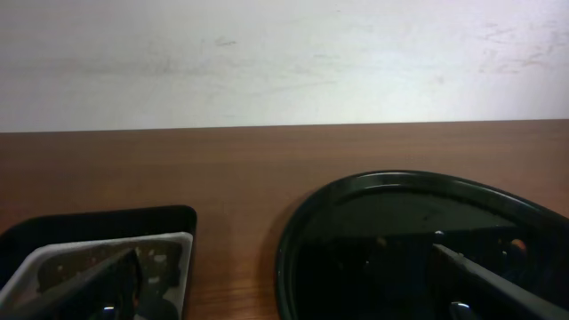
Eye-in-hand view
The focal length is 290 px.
The depth of the surface at (316, 109) is 63.0 cm.
The surface at (25, 31) sits 50.5 cm from the camera.
The distance from the surface at (103, 124) to the surface at (316, 109) is 45.1 cm.
The distance from the camera to the surface at (155, 271) is 28.6 cm.
The z-distance from the camera to the surface at (287, 108) is 62.3 cm.
